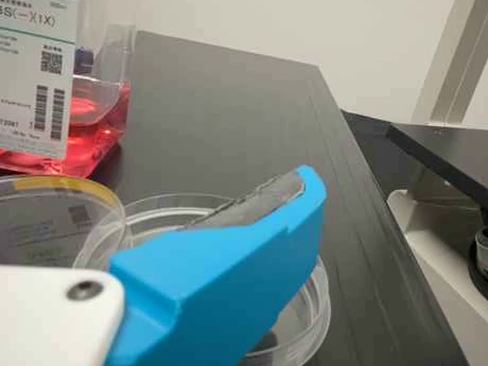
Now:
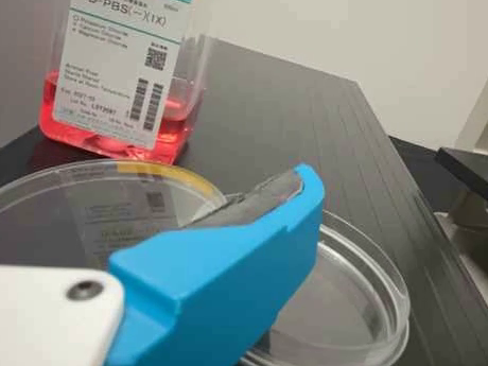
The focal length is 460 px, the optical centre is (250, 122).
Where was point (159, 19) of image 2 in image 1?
[48, 19]
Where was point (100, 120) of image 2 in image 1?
[2, 134]
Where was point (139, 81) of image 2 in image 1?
[38, 88]
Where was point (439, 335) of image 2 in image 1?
[371, 323]
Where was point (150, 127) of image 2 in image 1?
[57, 136]
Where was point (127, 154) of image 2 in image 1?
[44, 168]
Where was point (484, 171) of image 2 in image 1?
[438, 144]
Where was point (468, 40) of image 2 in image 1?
[432, 13]
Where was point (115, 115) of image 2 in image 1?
[18, 127]
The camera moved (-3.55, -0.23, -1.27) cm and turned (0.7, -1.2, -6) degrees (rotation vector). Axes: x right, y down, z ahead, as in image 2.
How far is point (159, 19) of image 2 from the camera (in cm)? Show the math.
In image 1: (48, 19)
Lens distortion: small
Corrected for the turn = (48, 19) rotated by (-0.7, 1.2, 6) degrees = (71, 6)
Shift in x = 71 - 159 = -88 px
Pixels from centre = 71 - 250 = -179 px
Depth = (focal length · move right - pixels from centre · move ahead) / shift = (460 · (-3.55) - (-179) · (-1.27)) / (-88) = (-1633 - 227.33) / (-88) = -1860.33 / (-88) = 21.1 cm
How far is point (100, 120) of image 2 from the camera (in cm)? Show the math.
In image 1: (2, 134)
Lens distortion: small
Corrected for the turn = (2, 134) rotated by (-0.7, 1.2, 6) degrees = (14, 114)
Shift in x = 14 - 100 = -86 px
Pixels from centre = 14 - 250 = -236 px
Depth = (focal length · move right - pixels from centre · move ahead) / shift = (460 · (-3.55) - (-236) · (-1.27)) / (-86) = (-1633 - 299.72) / (-86) = -1932.72 / (-86) = 22.5 cm
